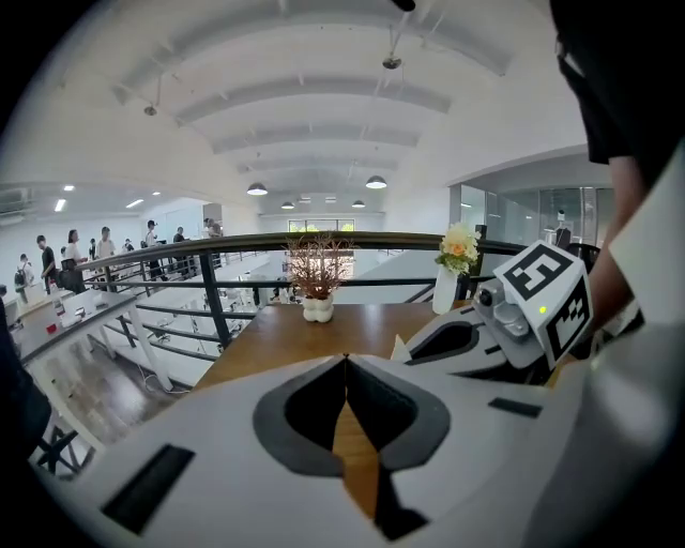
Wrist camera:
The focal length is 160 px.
Need to know the nearer one: the spot at column 477, row 186 or the spot at column 426, row 177. Use a full sentence. When the spot at column 477, row 186 and the spot at column 426, row 177 are compared by distance to the camera, the closer is the spot at column 477, row 186.
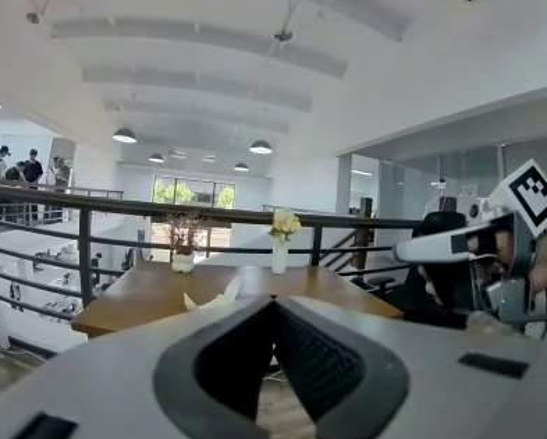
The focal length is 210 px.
Need to know the nearer one: the spot at column 436, row 153 or the spot at column 131, row 101. Use a full sentence. When the spot at column 436, row 153 and the spot at column 131, row 101 are compared by distance to the camera, the closer is the spot at column 436, row 153.
